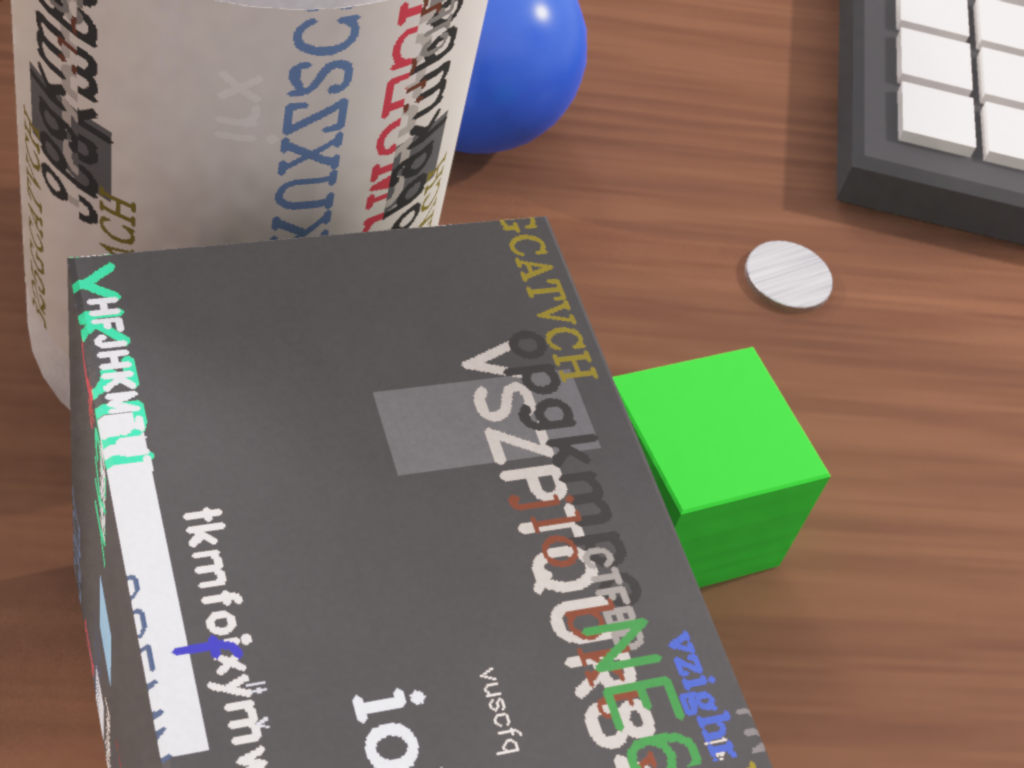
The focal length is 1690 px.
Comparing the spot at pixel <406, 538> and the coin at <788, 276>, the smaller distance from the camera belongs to the spot at pixel <406, 538>.
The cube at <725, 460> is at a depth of 28 cm.
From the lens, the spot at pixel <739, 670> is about 29 cm away.
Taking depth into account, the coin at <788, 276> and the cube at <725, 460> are 8 cm apart.
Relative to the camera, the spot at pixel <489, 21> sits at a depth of 32 cm.
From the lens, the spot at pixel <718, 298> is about 34 cm away.
